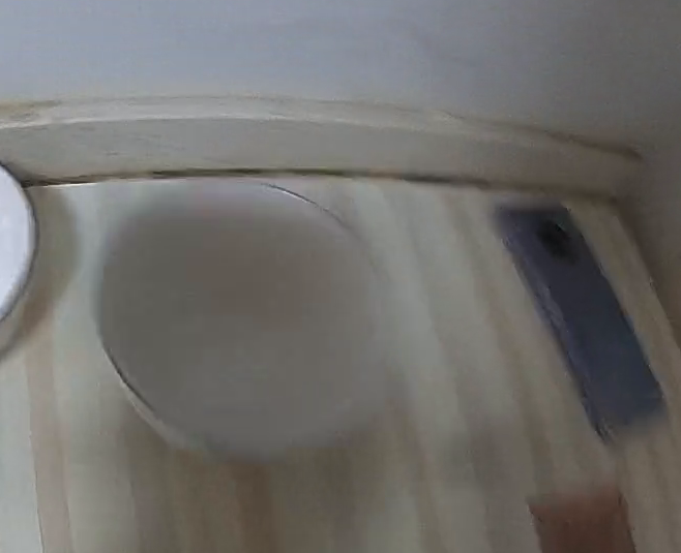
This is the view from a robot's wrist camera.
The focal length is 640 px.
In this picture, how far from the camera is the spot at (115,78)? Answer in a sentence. In this image, the depth of the spot at (115,78) is roughly 28.5cm.
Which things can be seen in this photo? A pale round dish-like object, part of another white round object, a dark bluish-grey oblong object and part of a reddish-brown object are on a striped wood-look surface with a raised edge.
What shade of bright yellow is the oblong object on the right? It isn't yellow; it's dark bluish-grey.
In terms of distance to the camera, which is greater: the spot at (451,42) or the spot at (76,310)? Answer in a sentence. Comparing the spot at (451,42) with the spot at (76,310), the object at greater depth is the spot at (451,42).
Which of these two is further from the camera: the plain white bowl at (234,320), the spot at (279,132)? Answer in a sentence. Depth comparison of the plain white bowl at (234,320) and the spot at (279,132): the farther is the spot at (279,132).
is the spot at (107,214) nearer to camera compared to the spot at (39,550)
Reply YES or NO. NO.
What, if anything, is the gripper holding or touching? No gripper is visible, so it can't be told.
